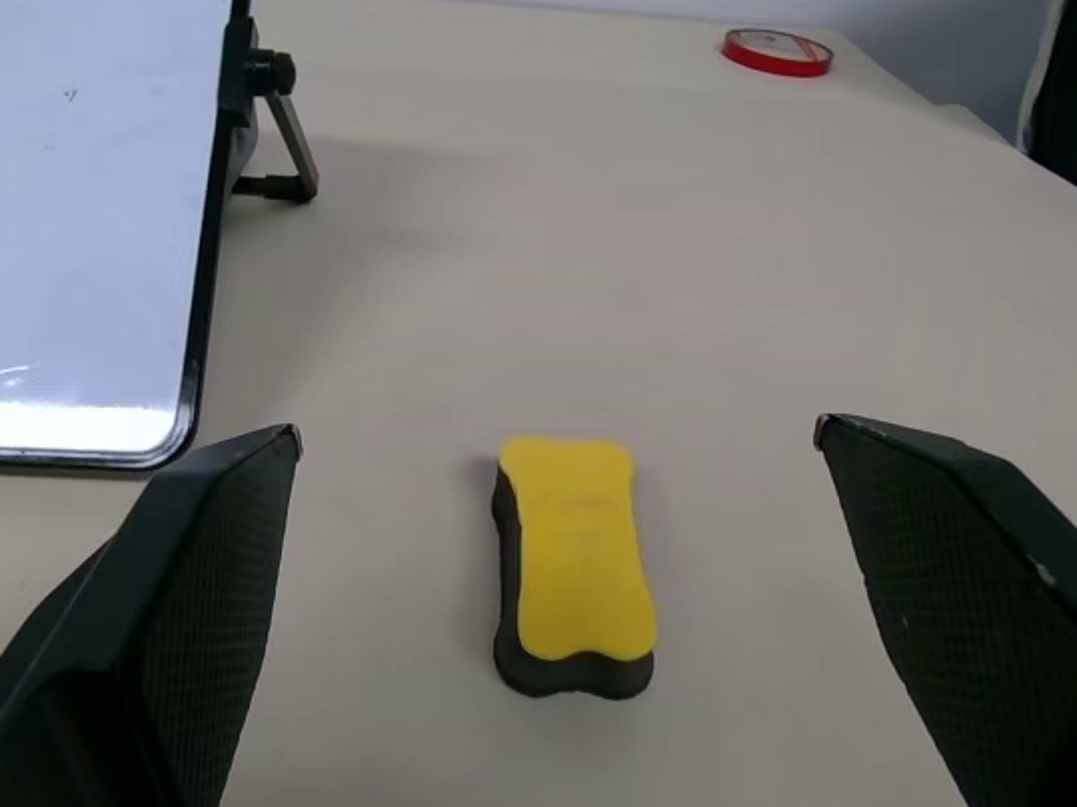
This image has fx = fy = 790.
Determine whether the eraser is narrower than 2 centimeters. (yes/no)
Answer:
No
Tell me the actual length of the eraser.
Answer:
Looks like 6.7 centimeters.
